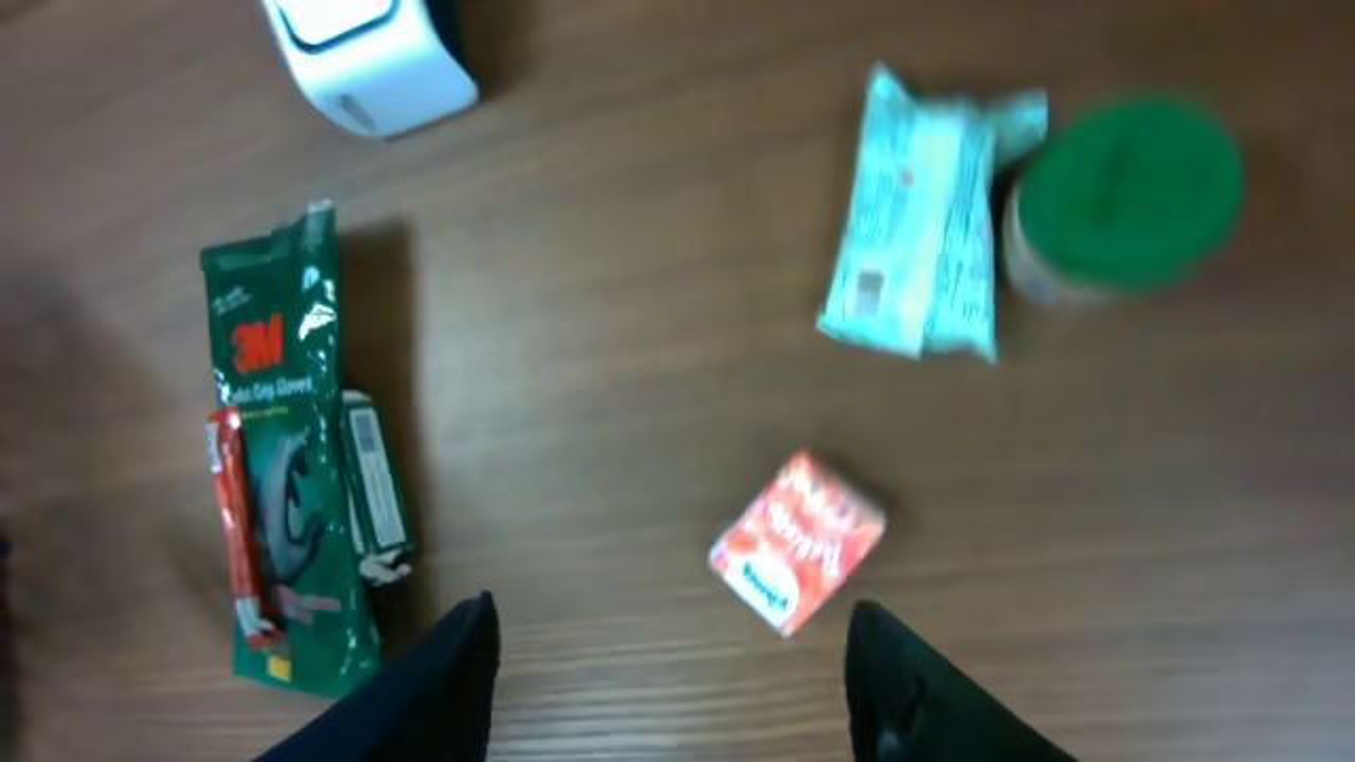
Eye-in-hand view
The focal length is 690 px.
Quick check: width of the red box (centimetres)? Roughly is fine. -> 8
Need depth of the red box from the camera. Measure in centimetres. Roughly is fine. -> 33
